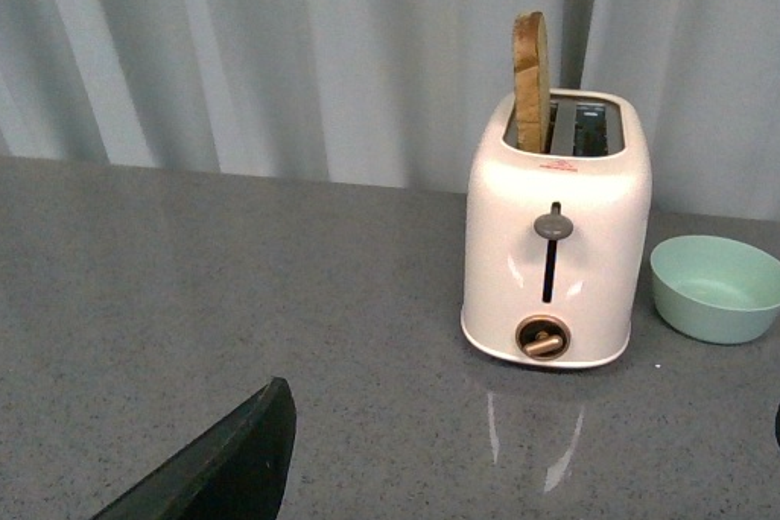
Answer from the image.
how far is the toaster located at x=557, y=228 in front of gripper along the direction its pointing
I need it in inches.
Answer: 10.0in
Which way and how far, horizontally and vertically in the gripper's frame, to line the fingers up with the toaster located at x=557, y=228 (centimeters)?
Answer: 4.0cm to the right and 8.8cm down
